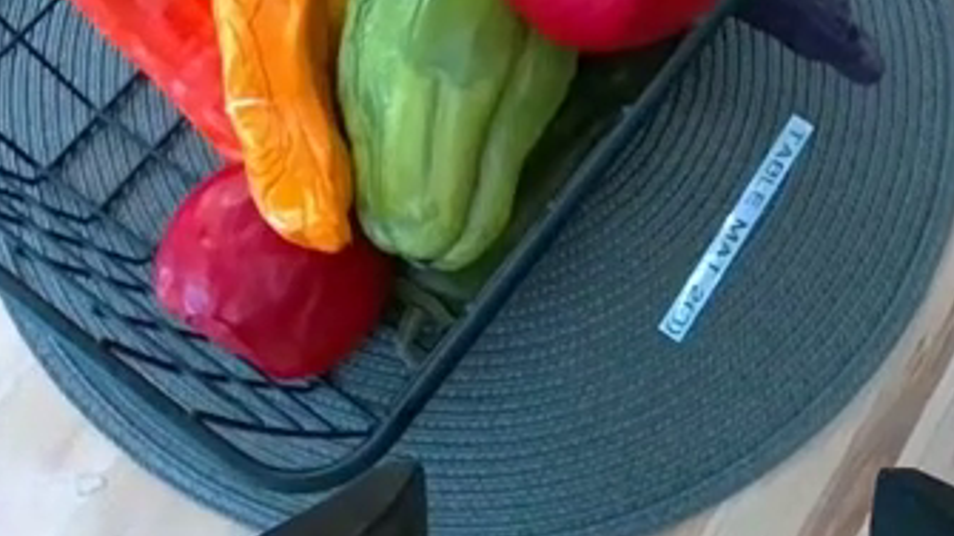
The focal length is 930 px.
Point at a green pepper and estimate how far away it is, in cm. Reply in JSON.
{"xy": [454, 81], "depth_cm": 24.8}
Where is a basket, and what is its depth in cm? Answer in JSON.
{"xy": [44, 215], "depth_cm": 32.5}
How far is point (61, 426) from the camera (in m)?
0.311
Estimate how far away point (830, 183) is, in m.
0.335
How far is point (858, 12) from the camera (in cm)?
35.2
